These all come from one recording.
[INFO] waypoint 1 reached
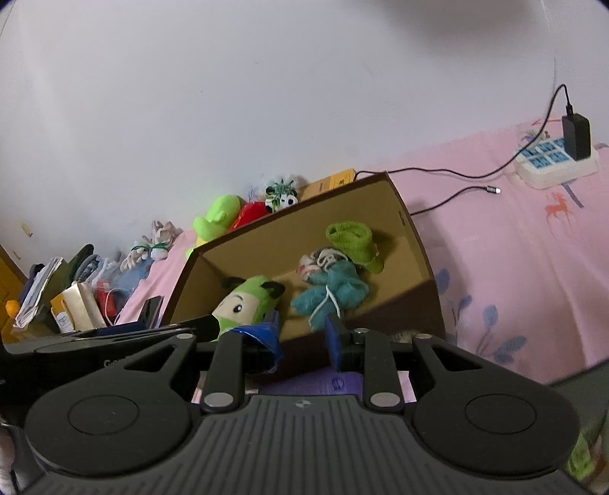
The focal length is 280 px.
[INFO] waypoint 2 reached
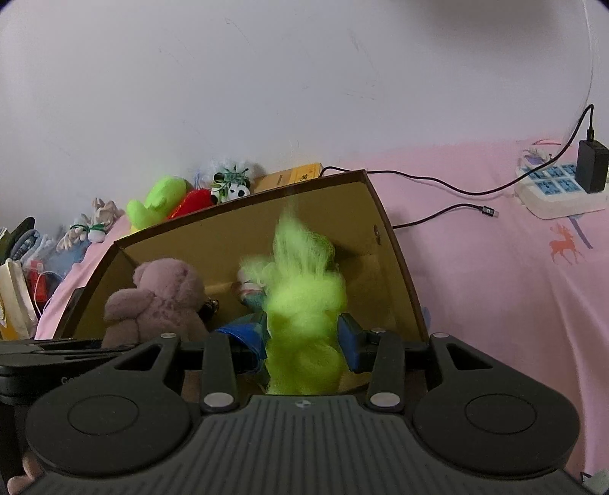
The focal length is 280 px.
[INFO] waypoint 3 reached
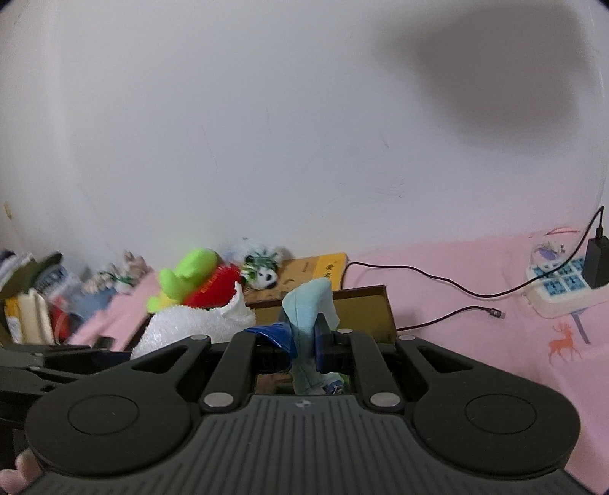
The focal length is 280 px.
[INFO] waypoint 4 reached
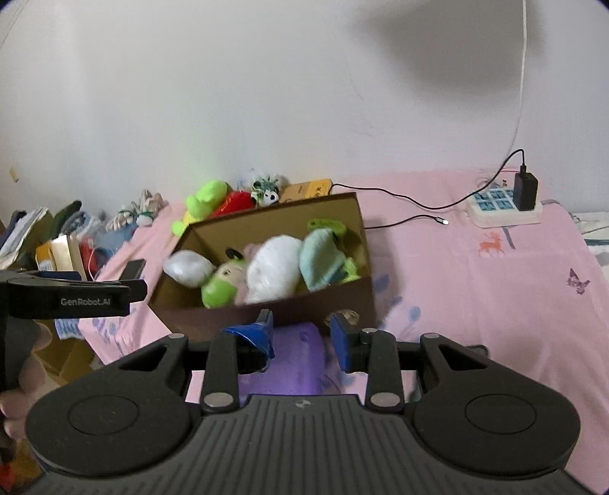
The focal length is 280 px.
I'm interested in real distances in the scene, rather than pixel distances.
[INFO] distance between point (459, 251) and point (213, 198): 60.2 cm
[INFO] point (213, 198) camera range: 72.3 cm
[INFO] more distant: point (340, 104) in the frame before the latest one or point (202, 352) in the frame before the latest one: point (340, 104) in the frame before the latest one
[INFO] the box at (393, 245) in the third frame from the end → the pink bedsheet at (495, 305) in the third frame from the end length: 15.2 cm
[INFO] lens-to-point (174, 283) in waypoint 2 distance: 22.1 cm
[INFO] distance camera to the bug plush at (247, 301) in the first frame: 36.7 cm
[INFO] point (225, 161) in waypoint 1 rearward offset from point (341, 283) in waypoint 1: 31.6 cm
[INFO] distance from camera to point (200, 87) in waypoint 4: 61.9 cm
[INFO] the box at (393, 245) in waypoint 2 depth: 18.7 cm
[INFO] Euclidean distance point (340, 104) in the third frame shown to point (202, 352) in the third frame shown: 47.5 cm
